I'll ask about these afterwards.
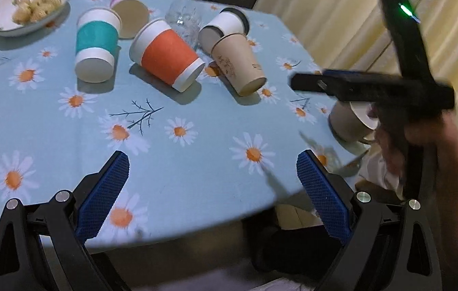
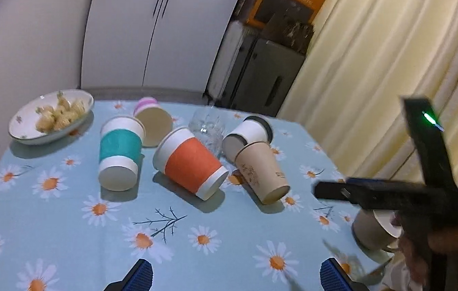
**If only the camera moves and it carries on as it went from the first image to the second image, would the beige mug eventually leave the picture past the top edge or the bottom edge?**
the bottom edge

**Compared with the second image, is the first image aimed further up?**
no

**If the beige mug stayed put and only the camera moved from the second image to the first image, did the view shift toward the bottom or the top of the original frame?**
the bottom

